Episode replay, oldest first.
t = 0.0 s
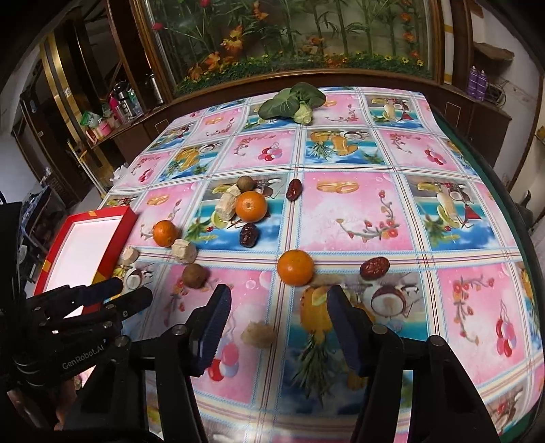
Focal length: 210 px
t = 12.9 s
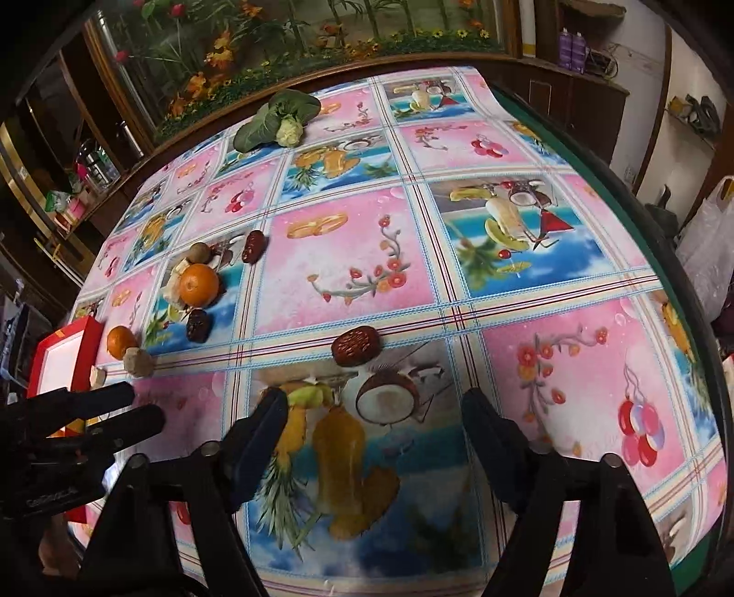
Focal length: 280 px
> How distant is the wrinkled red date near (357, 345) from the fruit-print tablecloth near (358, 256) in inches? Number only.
3.1
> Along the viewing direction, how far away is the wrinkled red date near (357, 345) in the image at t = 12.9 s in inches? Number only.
5.9
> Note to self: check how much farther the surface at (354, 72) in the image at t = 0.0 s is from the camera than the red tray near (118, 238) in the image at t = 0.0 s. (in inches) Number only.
23.8
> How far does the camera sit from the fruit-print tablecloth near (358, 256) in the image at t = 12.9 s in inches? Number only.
7.9
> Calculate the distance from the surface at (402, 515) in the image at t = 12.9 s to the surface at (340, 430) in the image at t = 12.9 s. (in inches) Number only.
2.2
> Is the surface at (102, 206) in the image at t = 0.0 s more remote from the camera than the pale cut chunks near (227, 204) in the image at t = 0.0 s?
yes
